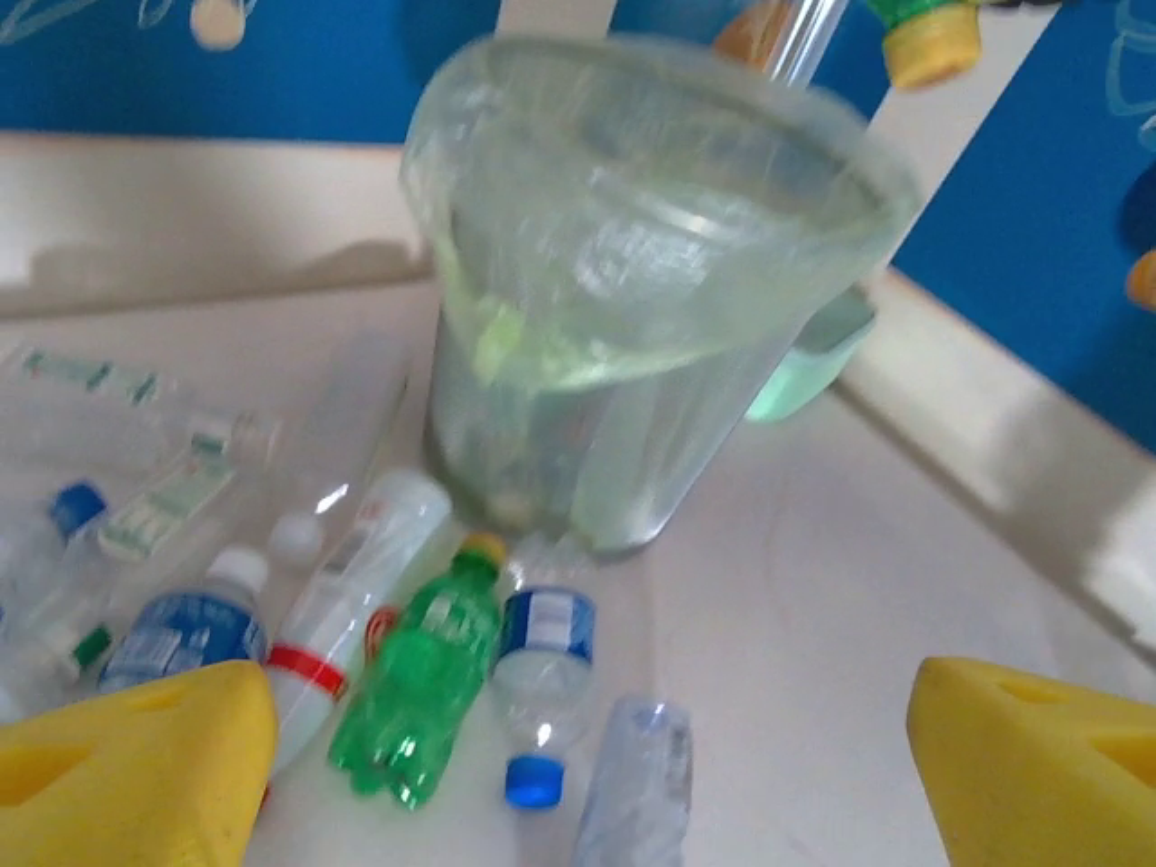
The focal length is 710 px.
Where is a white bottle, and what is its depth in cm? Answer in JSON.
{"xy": [327, 456], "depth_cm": 47.1}
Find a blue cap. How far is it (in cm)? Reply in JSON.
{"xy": [531, 775], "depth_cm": 36.1}
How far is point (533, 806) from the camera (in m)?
0.366
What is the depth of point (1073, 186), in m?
0.661
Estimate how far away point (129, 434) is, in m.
0.433
